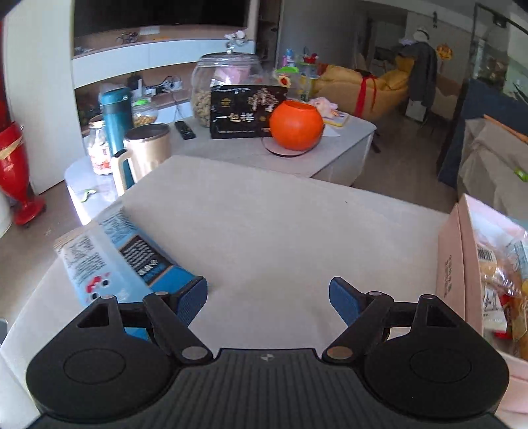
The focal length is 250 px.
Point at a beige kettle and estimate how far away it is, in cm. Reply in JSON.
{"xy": [145, 152], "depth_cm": 37.0}
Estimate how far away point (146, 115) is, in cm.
56.9
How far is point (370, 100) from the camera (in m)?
1.512
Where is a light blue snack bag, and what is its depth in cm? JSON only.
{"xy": [121, 260], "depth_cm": 17.2}
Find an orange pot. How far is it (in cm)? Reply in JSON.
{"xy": [296, 124], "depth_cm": 60.0}
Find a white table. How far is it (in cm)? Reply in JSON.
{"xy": [264, 224], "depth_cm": 24.3}
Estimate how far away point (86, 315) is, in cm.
6.2
